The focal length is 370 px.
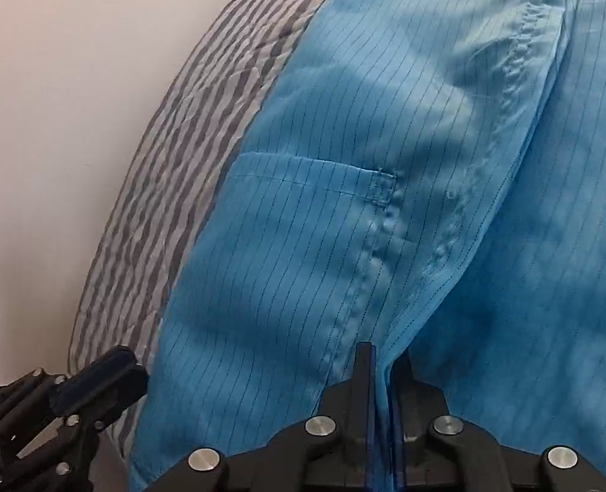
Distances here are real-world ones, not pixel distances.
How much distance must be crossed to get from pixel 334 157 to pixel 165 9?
1.154 feet

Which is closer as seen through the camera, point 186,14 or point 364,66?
point 364,66

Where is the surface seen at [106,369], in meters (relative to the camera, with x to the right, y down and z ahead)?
(-0.109, 0.065, 0.179)

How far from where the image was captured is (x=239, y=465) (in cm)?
7.3

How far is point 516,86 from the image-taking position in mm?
110

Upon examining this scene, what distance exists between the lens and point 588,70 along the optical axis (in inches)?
3.78

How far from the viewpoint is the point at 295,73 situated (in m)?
0.18

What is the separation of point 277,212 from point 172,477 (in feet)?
0.37

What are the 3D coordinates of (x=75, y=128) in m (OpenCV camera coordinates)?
(-0.246, -0.122, 0.335)

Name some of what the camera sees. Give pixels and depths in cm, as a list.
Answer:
- pocket (309, 192): 15.3 cm

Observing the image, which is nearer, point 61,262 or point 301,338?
point 301,338

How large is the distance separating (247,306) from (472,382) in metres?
0.09

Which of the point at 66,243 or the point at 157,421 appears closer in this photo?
the point at 157,421

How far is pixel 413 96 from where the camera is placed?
13.7cm

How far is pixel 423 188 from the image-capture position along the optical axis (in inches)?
5.00

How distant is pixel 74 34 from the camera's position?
29.9cm

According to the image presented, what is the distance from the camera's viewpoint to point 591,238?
8.6 centimetres

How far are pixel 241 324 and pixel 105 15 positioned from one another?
0.37 metres
